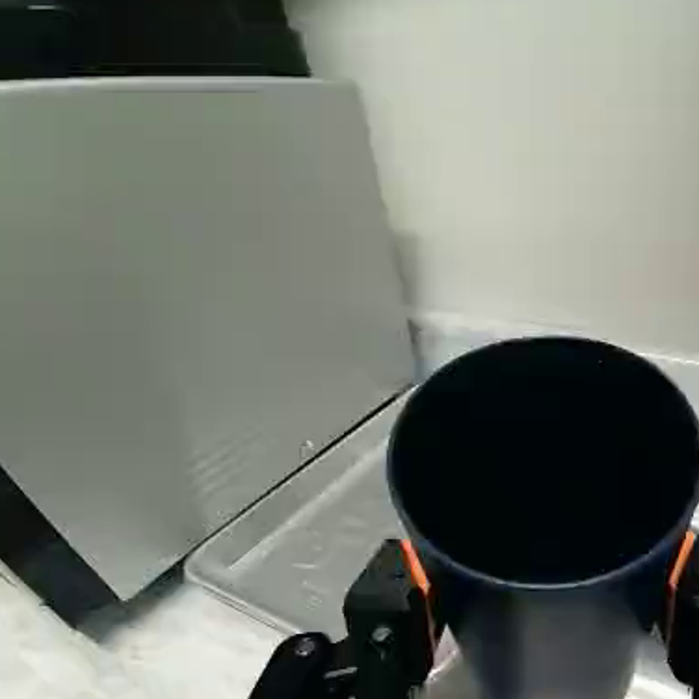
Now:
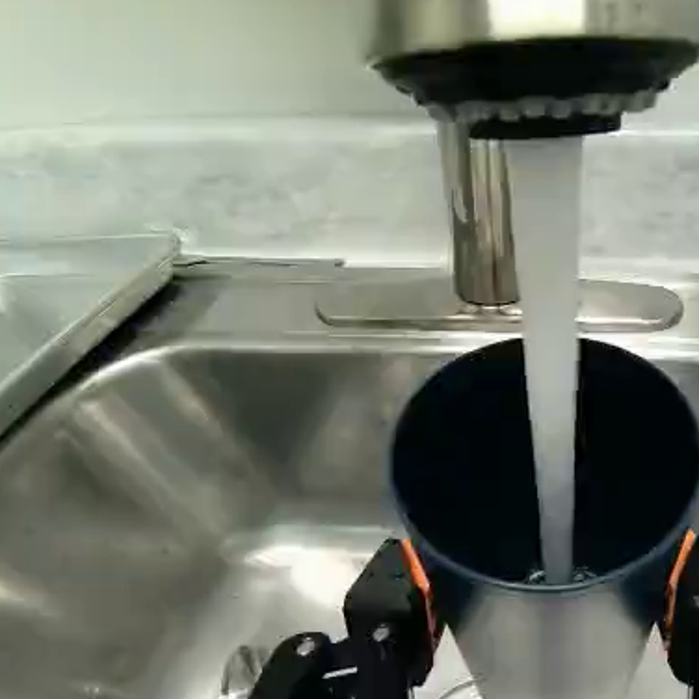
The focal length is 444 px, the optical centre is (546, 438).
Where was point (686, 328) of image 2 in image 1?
out of view
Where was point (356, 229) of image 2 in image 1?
out of view
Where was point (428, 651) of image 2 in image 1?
on the gripper
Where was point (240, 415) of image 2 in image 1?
hidden
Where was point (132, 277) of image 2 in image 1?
hidden
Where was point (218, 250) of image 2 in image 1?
hidden
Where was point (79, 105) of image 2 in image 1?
[547, 317]
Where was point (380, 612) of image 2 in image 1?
on the gripper
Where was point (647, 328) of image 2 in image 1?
out of view
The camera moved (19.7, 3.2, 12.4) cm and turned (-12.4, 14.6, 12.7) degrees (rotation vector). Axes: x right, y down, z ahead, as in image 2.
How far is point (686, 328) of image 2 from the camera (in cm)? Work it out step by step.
Match in image 1: out of view, so can't triangulate
Depth by eye ≈ 30.2 cm
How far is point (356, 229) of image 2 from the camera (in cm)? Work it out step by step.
Match in image 1: out of view, so can't triangulate
Depth by eye ≈ 36.0 cm
